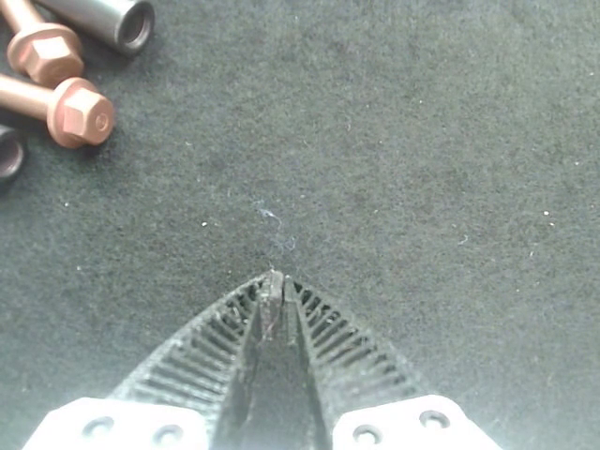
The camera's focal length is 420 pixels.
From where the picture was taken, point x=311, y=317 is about 11.2 cm away.
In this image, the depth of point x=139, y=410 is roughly 7.6 cm.
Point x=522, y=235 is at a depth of 16.6 cm.
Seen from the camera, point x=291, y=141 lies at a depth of 16.6 cm.
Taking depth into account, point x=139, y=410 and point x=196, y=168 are 10.2 cm apart.
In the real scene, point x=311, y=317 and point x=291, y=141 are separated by 7.8 cm, point to point.
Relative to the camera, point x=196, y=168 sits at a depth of 16.3 cm.
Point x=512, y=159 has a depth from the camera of 16.8 cm.
